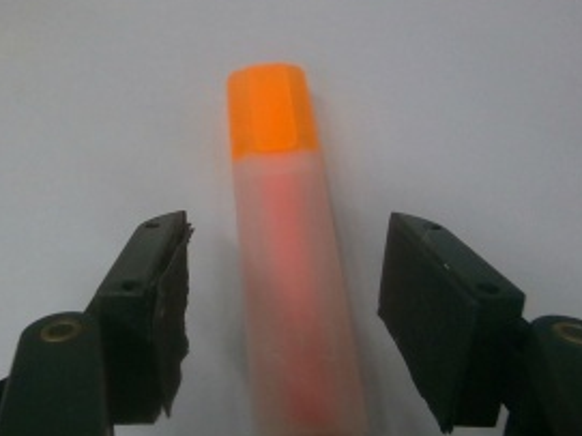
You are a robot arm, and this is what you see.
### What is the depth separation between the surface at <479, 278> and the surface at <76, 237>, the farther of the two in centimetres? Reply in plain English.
Looks like 6.0 cm.

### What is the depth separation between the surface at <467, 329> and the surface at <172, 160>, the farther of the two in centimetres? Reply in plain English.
Looks like 7.7 cm.

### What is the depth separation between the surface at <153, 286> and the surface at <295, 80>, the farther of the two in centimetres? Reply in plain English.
Looks like 7.4 cm.

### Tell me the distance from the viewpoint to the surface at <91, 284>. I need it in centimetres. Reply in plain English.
About 12.8 cm from the camera.

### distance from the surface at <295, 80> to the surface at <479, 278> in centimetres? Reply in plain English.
~9.1 cm

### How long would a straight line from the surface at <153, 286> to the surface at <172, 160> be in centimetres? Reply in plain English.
Just about 8.5 cm.

